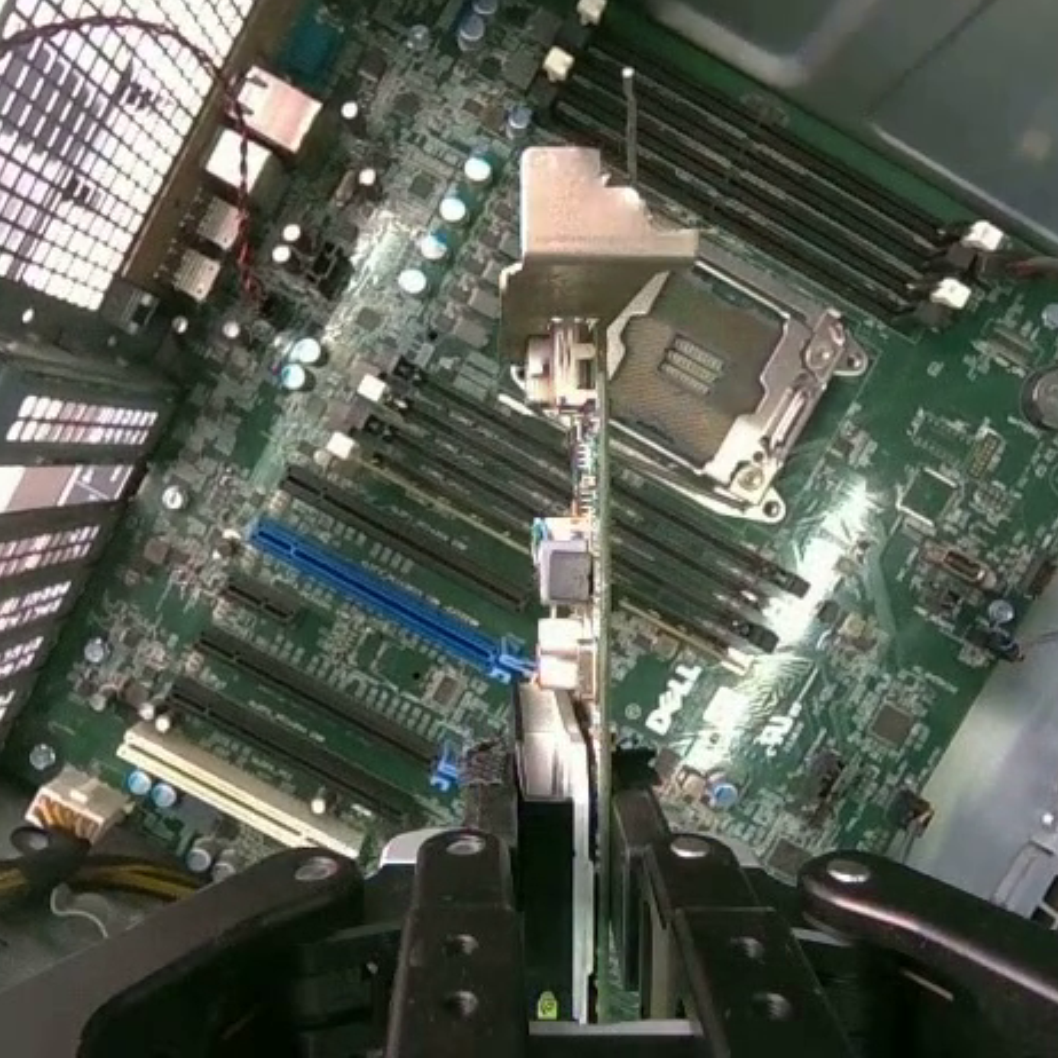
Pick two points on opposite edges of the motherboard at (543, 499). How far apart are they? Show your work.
Real size ≈ 29.4 cm
Opposite edges: (172, 319), (967, 706)
Apparent size = √((967 - 172)² + (706 - 319)²) = 884 px
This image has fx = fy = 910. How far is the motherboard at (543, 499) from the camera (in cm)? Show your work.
Distance from the camera = focal length · real size / apparent size = 910 · 29.4 / 884 = 30.3 cm
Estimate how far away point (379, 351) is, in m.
0.296
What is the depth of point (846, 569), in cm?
30.3
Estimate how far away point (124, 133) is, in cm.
22.5
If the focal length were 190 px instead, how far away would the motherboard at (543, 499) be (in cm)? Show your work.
Distance from the camera = focal length · real size / apparent size = 190 · 29.4 / 884 = 6.3 cm
